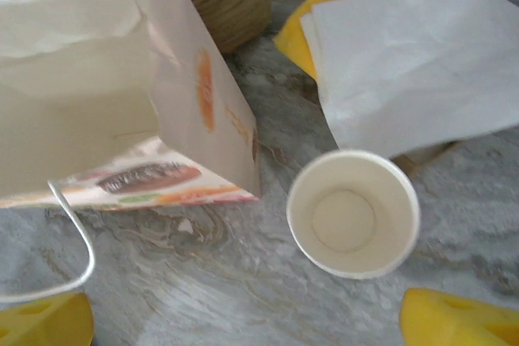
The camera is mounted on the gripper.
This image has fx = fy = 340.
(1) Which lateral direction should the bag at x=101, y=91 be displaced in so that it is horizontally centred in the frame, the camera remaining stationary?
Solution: right
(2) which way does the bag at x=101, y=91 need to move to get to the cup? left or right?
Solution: right
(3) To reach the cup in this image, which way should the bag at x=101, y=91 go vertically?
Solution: down
